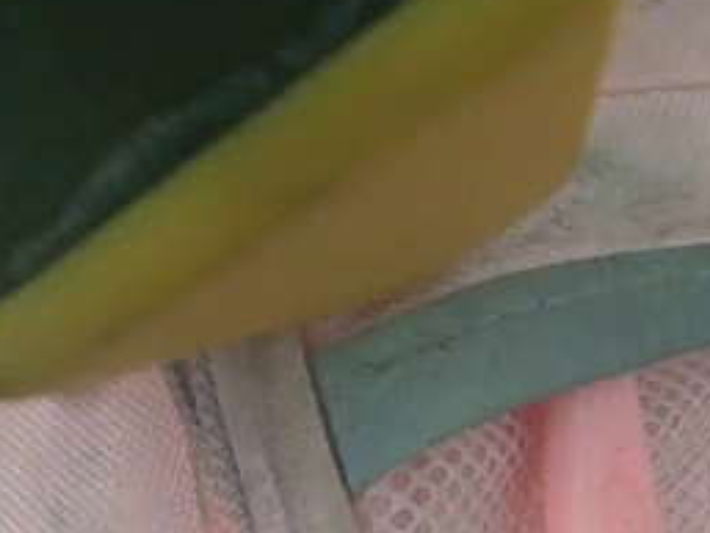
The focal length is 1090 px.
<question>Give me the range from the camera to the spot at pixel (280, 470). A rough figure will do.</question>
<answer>76 mm</answer>
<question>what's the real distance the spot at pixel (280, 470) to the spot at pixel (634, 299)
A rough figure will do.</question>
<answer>37 mm</answer>
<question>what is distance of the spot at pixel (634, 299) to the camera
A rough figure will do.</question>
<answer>96 mm</answer>
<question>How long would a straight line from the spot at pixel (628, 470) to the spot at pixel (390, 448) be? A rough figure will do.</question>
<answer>27 mm</answer>
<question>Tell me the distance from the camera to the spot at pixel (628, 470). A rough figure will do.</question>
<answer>96 mm</answer>
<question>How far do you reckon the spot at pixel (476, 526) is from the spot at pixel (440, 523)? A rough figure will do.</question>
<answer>5 mm</answer>
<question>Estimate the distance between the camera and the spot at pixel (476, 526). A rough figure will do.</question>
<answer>89 mm</answer>
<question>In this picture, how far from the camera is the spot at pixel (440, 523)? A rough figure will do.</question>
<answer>85 mm</answer>
